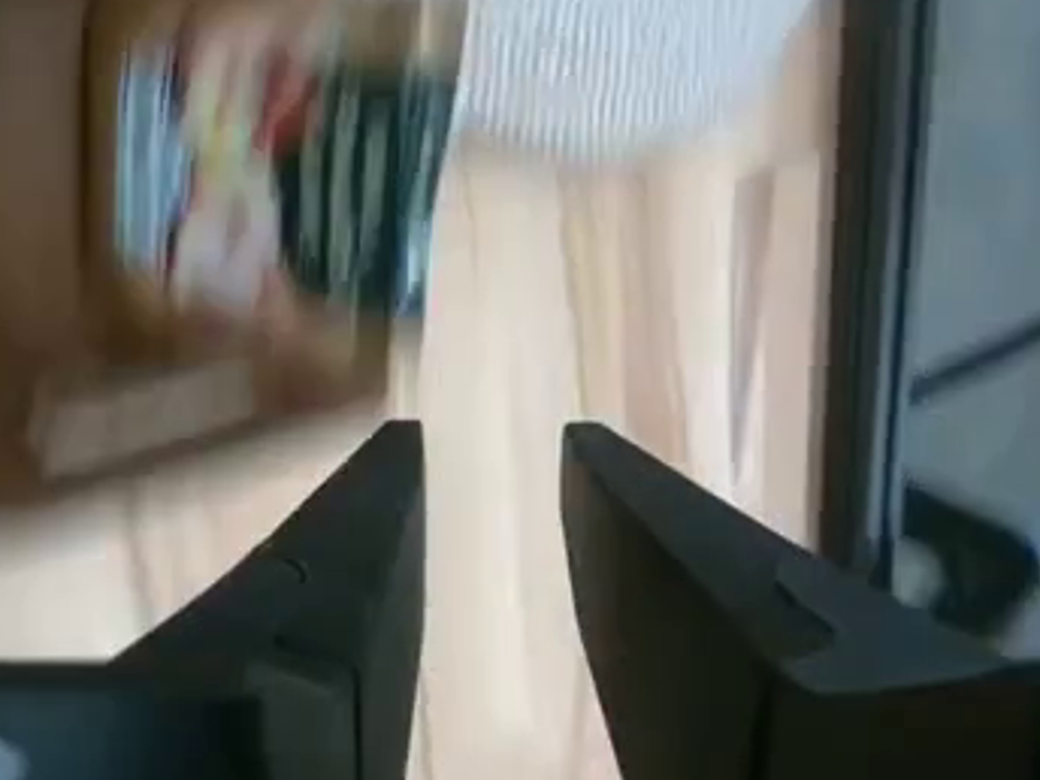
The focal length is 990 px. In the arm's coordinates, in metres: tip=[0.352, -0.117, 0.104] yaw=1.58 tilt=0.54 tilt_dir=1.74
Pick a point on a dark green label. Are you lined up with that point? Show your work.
Dark green label: at (361, 191)
Where the gripper would land: (265, 306)
Offset right in the picture ≈ 0.012 m
Offset up in the picture ≈ 0.020 m
Picture right, in the arm's axes = (cos(yaw), sin(yaw)) = (cos(1.58), sin(1.58)) = (-0.009, 1.000)
Picture up, in the arm's axes = (-sin(yaw), cos(yaw)) = (-1.000, -0.009)
Move = offset right × picture right + offset up × picture up = 0.012 × (-0.009, 1.000) + 0.020 × (-1.000, -0.009) = (-0.020, 0.012) m
New position = tip + move = (0.352, -0.117) + (-0.020, 0.012) = (0.332, -0.105) m
Length of the move = √((-0.020)² + 0.012²) = 0.023 m
Lined up (within 0.02 m)? 0.023 ≥ 0.02, so no
